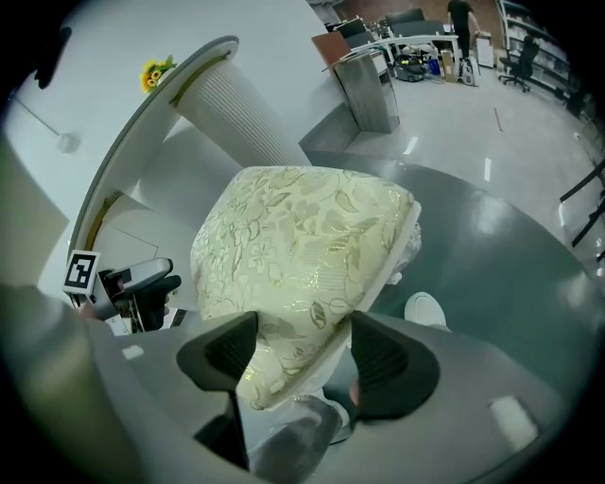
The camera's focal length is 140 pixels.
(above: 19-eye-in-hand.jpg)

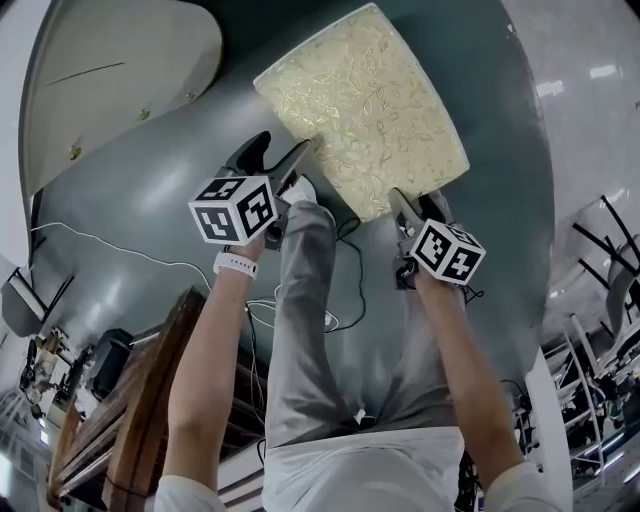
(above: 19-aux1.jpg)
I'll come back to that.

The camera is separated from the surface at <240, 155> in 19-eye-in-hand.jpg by 521 millimeters.
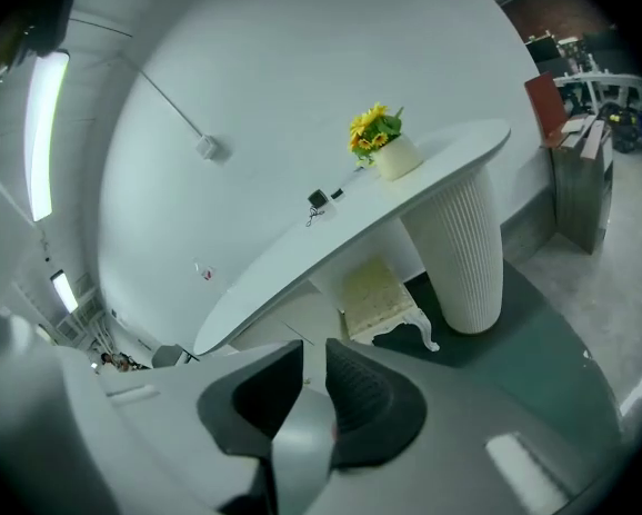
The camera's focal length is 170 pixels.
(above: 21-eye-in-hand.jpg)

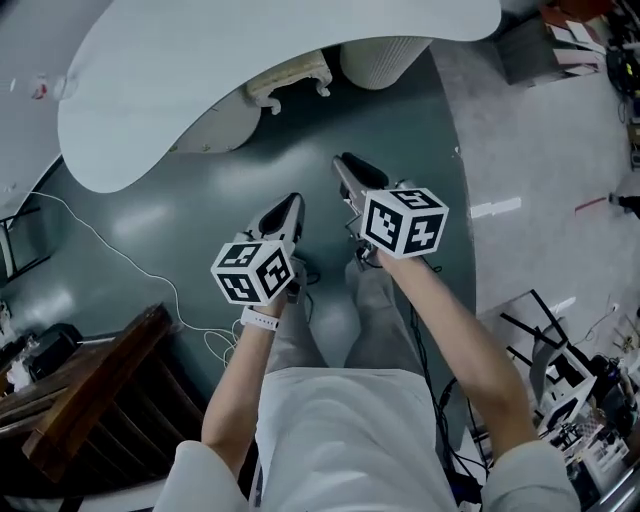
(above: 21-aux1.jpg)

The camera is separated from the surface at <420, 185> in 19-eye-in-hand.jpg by 456 millimeters.
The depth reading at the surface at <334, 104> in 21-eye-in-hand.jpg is 535 millimeters.
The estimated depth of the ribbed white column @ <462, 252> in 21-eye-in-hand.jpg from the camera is 367 millimeters.
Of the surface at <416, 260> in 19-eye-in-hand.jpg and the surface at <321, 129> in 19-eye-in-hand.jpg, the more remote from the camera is the surface at <321, 129> in 19-eye-in-hand.jpg.
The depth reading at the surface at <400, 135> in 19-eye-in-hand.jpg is 938 millimeters.
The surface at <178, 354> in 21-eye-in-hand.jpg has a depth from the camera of 1364 millimeters.
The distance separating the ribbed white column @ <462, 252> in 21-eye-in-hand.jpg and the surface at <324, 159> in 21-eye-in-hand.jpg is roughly 609 millimeters.
